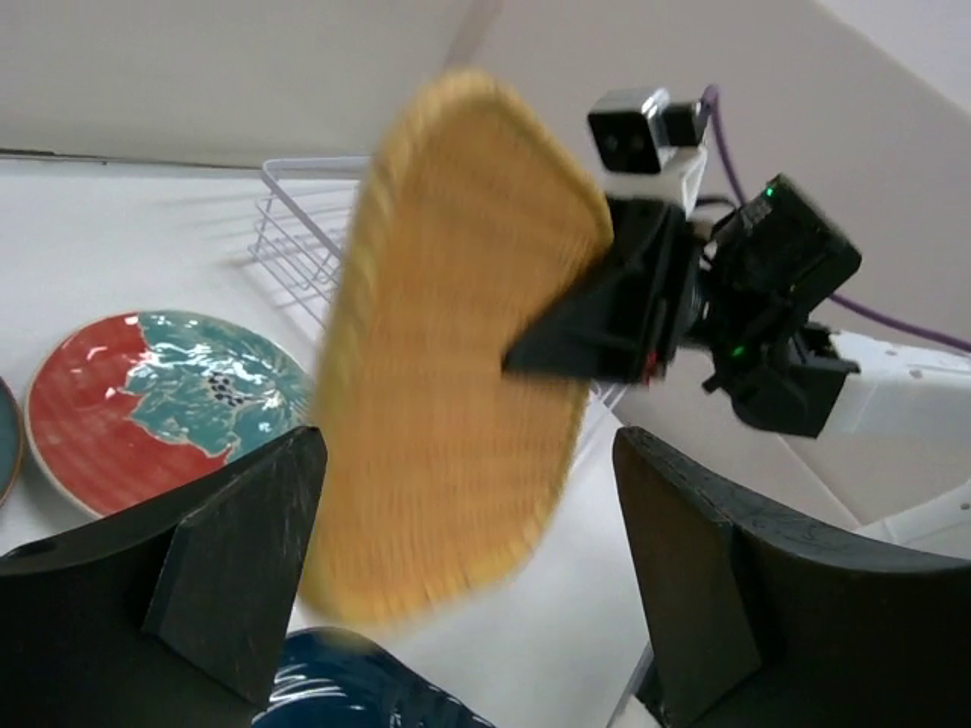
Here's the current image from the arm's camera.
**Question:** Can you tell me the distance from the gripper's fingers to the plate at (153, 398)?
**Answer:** 39.2 centimeters.

